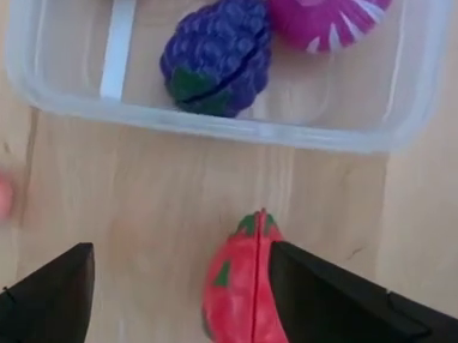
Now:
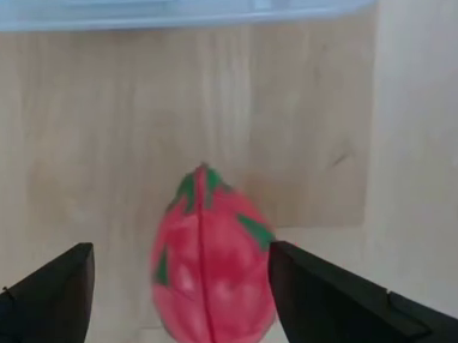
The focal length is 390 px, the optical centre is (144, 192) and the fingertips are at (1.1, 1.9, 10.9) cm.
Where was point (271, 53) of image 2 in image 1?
[309, 170]
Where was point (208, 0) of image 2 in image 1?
[270, 129]
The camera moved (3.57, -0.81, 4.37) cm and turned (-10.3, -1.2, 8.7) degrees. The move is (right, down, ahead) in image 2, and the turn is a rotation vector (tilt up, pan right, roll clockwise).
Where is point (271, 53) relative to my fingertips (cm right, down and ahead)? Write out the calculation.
Match in image 1: (309, 170)
Lens distortion: small
Without the rotation = (309, 170) rotated by (10.3, 1.2, -8.7) degrees = (313, 71)
Disparity in x = 313 - 271 = 42 px
Pixels from centre = 313 - 144 = 169 px
Depth = (focal length * move right - pixels from centre * move ahead) / disparity = (390 * 3.57 - 169 * 4.37) / 42 = (1392.3 - 738.53) / 42 = 653.77 / 42 = 15.6 cm
Right of the camera = (x - centre x) * depth / focal length = (271 - 144) * 15.6 / 390 = 5.1 cm
Down from the camera = (y - centre y) * depth / focal length = (53 - 192) * 15.6 / 390 = -5.6 cm
From the fingertips = (right, down, depth) - fingertips = (5.1, -5.6, 15.6) - (1.1, 1.9, 10.9) = (4.0, -7.5, 4.7) cm
Between the fingers? no
